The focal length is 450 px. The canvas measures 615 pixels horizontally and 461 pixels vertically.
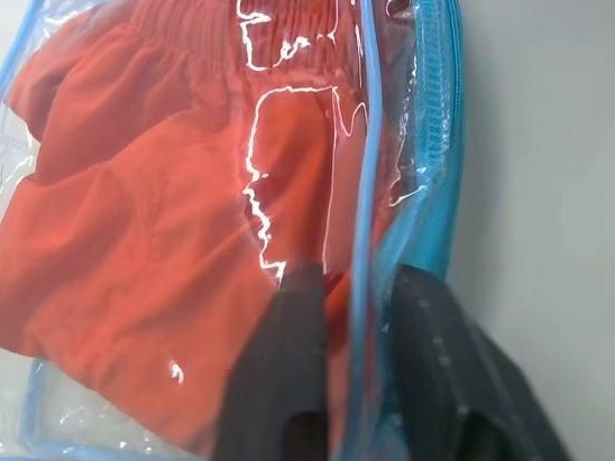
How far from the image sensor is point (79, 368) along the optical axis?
133 millimetres

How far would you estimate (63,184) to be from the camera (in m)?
0.15

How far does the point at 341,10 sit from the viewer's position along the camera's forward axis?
0.13 meters

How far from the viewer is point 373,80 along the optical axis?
11.1cm

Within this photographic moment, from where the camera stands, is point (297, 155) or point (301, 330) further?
point (297, 155)

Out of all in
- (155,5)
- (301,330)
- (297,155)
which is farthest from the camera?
(155,5)

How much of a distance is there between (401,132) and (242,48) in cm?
6.7

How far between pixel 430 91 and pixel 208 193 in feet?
0.21

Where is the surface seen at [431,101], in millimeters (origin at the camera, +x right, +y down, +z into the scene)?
(30, -31, 108)

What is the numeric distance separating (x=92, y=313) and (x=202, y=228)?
47mm

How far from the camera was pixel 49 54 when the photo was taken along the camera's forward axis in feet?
0.59

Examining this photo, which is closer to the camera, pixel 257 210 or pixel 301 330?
pixel 301 330

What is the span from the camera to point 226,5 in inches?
6.00

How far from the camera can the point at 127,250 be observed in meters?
0.14

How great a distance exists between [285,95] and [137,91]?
62 mm

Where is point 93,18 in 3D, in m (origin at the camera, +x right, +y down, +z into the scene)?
(-0.086, -0.086, 0.178)

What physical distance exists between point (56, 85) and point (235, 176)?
0.328 ft

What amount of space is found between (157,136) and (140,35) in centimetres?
4.8

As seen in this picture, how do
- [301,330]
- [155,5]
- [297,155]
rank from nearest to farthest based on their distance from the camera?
[301,330] < [297,155] < [155,5]

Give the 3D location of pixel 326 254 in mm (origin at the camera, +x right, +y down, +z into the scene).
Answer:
(4, 5, 101)

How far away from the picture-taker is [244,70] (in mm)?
142

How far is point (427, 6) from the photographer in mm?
117

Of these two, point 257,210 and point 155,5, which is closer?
point 257,210
